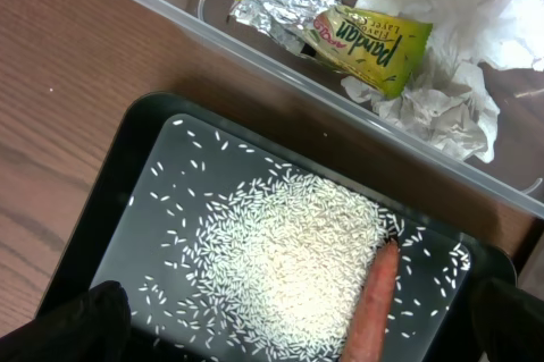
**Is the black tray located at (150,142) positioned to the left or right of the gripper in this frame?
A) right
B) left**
B)

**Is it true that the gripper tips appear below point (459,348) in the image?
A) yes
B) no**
B)

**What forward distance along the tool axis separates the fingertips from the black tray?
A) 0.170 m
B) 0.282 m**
A)

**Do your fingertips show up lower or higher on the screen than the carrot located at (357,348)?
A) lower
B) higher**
B)

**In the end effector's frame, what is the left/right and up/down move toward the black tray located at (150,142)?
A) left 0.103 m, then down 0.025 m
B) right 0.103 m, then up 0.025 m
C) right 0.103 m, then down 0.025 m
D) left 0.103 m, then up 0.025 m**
A)

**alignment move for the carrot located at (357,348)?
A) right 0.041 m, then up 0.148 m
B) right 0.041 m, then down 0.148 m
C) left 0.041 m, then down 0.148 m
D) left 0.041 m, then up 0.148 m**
B)

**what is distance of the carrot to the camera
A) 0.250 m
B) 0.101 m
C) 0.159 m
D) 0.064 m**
A)

